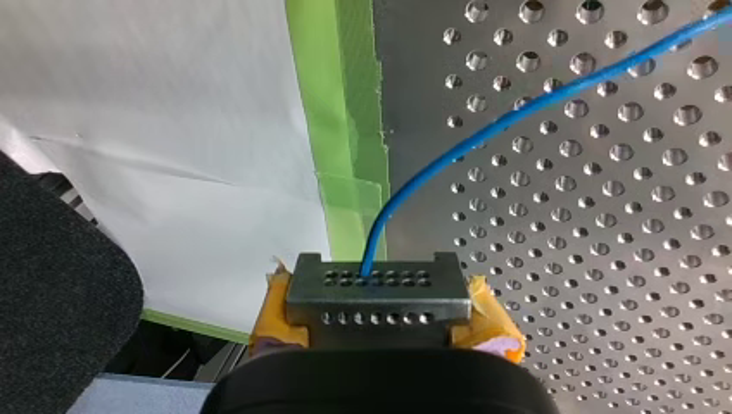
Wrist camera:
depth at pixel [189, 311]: 501 mm
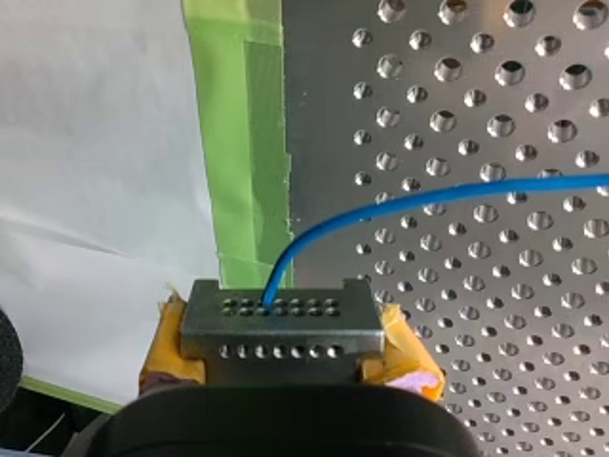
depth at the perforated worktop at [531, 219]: 236 mm
